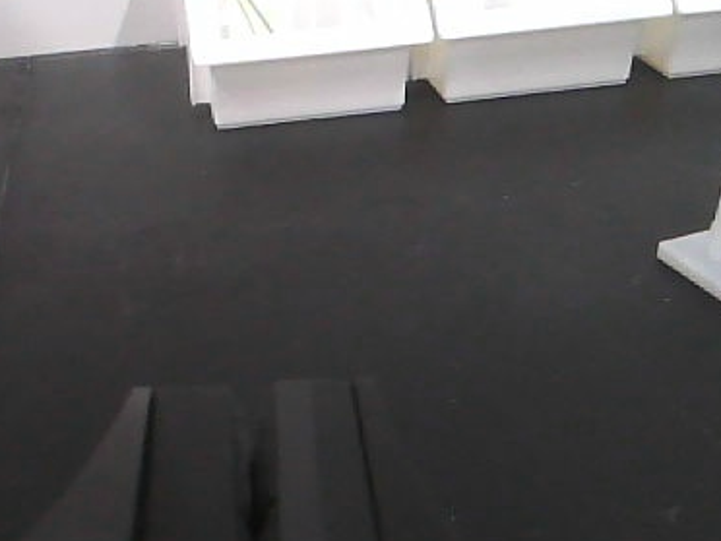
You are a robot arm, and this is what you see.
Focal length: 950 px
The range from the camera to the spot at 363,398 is 10.8 cm.
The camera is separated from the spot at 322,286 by 46.5 cm.
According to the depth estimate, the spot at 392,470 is 9.8 cm from the camera.
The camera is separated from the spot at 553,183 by 55.6 cm.
